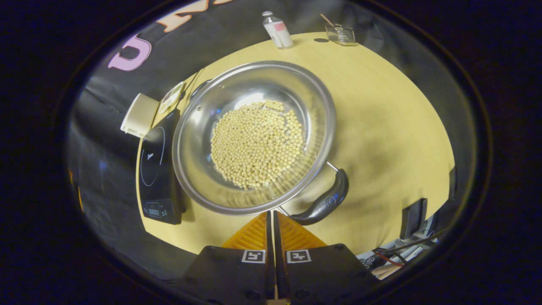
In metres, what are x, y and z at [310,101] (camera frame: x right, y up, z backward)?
(0.058, 0.093, -0.185)

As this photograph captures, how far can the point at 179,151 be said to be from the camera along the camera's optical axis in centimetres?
20.9

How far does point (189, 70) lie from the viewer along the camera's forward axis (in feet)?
1.479

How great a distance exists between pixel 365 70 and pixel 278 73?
225mm

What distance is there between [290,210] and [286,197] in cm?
7.5

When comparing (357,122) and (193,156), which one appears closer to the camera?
(357,122)

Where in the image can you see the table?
[394, 118]

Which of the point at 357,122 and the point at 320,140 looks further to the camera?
the point at 357,122

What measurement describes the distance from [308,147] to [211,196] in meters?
0.167

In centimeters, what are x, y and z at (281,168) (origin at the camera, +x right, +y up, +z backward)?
(1.5, -2.2, -20.9)

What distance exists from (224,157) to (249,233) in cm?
18.3

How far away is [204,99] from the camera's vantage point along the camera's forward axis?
0.234 meters

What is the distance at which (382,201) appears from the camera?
14.5cm

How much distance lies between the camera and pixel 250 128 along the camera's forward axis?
0.247m

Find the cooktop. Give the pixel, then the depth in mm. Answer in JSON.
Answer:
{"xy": [154, 169], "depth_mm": 275}

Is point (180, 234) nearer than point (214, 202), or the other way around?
point (214, 202)

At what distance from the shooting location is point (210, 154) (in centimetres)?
26.0

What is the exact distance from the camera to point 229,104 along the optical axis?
0.266 meters

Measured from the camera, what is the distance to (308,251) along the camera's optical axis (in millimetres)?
61
